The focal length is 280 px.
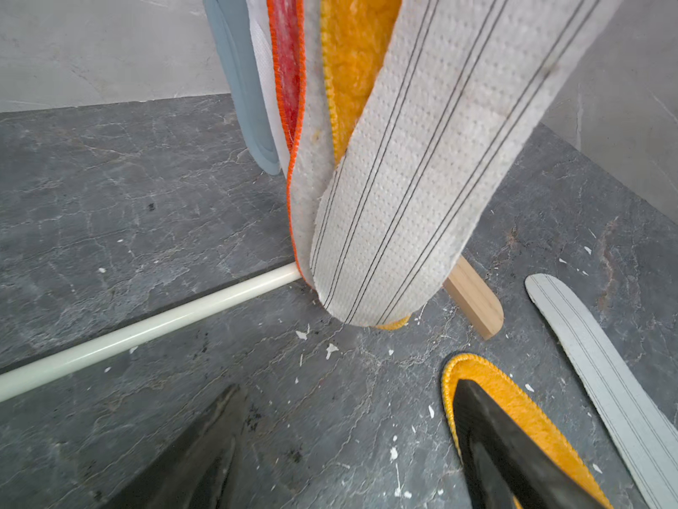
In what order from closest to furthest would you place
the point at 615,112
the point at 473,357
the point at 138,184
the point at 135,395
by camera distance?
the point at 135,395 < the point at 473,357 < the point at 138,184 < the point at 615,112

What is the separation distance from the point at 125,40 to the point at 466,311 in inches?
17.75

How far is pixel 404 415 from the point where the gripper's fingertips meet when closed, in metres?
0.118

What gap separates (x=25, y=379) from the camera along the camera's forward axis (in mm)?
161

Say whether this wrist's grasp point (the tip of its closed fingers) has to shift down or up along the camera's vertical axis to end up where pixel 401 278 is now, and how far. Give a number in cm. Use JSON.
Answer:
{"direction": "up", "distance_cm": 3.7}

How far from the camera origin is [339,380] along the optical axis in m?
0.201

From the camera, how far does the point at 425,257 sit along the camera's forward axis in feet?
0.387

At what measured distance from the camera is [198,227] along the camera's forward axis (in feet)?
0.847

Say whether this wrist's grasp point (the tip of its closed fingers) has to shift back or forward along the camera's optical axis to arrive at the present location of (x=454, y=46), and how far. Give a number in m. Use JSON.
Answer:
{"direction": "back", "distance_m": 0.021}

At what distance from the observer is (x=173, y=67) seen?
0.359 m

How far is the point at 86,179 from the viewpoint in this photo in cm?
27.2

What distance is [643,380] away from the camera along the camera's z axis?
9.04 inches

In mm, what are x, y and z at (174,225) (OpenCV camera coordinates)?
(-144, -25, 257)

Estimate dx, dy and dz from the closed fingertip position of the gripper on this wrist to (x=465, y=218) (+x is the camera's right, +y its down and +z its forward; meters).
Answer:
(0.041, -0.059, 0.002)

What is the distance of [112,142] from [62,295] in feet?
0.557

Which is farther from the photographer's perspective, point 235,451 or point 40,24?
point 40,24

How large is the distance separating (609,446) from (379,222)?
0.236 m

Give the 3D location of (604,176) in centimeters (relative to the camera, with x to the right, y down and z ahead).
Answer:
(39.6, -10.8, 40.0)

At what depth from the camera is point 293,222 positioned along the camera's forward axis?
7.45 inches

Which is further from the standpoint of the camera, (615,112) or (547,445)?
(615,112)

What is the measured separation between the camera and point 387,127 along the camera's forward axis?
104 millimetres

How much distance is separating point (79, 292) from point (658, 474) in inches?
16.64

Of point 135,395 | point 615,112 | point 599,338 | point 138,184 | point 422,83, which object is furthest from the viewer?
point 615,112

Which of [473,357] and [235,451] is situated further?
[473,357]

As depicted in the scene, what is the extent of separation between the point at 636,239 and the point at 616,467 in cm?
27.1

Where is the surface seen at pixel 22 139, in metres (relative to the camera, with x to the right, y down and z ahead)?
(-0.310, -0.106, 0.289)

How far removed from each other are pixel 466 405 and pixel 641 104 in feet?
1.929
